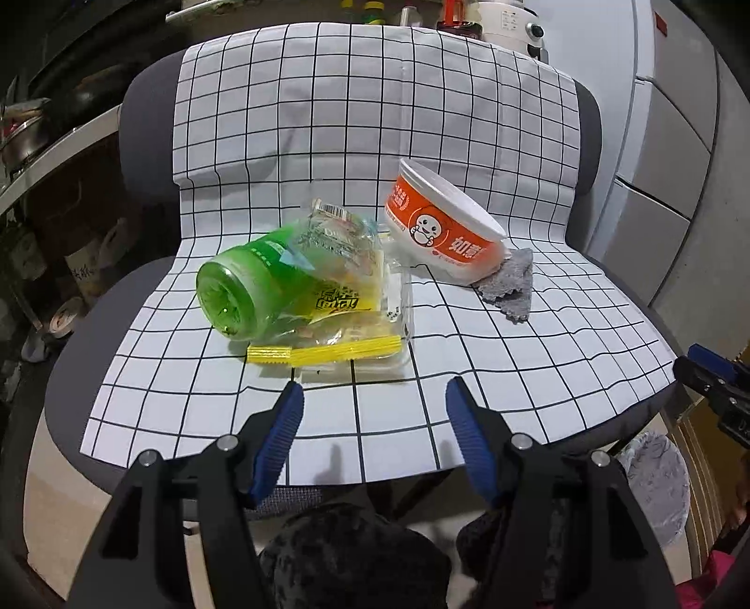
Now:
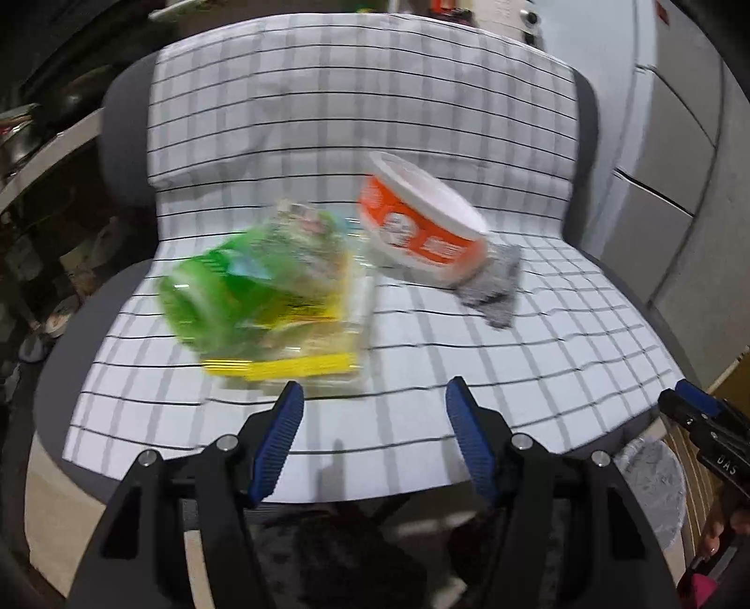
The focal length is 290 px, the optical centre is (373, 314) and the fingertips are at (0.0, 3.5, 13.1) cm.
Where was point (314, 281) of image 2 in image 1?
[352, 274]
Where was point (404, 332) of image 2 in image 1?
[432, 323]
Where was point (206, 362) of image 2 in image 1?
[245, 350]
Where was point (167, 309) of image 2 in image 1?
[208, 297]
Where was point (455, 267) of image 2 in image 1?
[475, 267]
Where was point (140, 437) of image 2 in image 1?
[169, 428]
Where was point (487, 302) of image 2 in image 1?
[504, 299]
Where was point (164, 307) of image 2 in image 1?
[207, 296]
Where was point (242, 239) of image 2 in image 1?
[282, 233]
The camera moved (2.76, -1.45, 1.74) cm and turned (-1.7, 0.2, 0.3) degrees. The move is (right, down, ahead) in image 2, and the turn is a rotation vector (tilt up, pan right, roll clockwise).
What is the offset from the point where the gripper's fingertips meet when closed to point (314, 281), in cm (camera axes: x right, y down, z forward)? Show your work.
Same point in image 1: (352, 274)
Lens distortion: small
With the camera's turn undone = (352, 274) rotated by (1.7, -0.2, -0.3) degrees = (351, 265)
Disparity in x = 351 - 314 = 37 px
Pixels from centre = 351 - 373 = -22 px
Depth = (focal length * move right - pixels from centre * move ahead) / disparity = (290 * 2.76 - (-22) * 1.74) / 37 = (800.4 - (-38.28)) / 37 = 838.68 / 37 = 22.7 cm
Right of the camera ~ -4.7 cm
Down from the camera ~ -2.7 cm
Offset = (right, down, depth) - fingertips = (-4.7, -2.7, 22.7) - (0.0, 3.5, 13.1) = (-4.7, -6.2, 9.6) cm
Is that point where the fingertips would close? no
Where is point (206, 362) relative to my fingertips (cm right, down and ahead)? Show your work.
Same point in image 1: (245, 350)
Lens distortion: too large to triangulate
Estimated depth ~ 18.9 cm
Right of the camera ~ -12.5 cm
Down from the camera ~ 3.6 cm
Offset = (right, down, depth) - fingertips = (-12.5, 3.6, 18.9) - (0.0, 3.5, 13.1) = (-12.5, 0.1, 5.8) cm
Is that point where the fingertips would close? no
